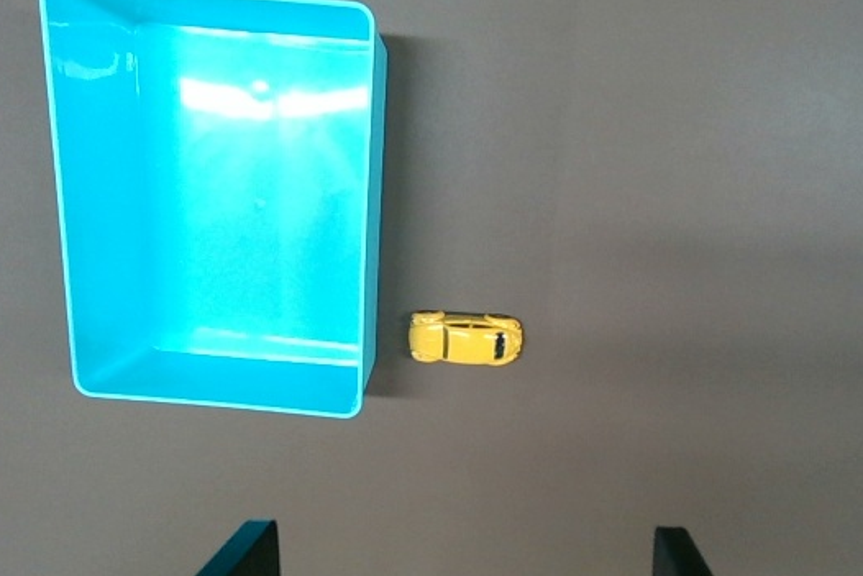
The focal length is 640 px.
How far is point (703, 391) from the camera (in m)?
0.629
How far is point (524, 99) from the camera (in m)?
0.561
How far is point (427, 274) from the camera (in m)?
0.601
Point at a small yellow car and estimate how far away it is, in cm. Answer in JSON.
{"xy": [456, 338], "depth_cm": 58.4}
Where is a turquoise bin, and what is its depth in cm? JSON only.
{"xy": [219, 117], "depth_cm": 56.4}
